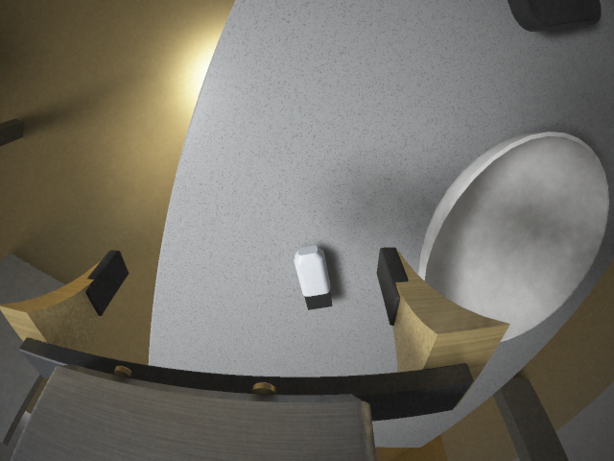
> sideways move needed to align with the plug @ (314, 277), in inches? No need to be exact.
1 inch right
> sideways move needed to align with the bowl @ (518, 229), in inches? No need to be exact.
9 inches right
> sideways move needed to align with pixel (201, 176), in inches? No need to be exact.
2 inches left
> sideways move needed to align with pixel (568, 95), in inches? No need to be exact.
10 inches right
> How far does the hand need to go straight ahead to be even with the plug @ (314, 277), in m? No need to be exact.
0.10 metres
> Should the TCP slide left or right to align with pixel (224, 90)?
left
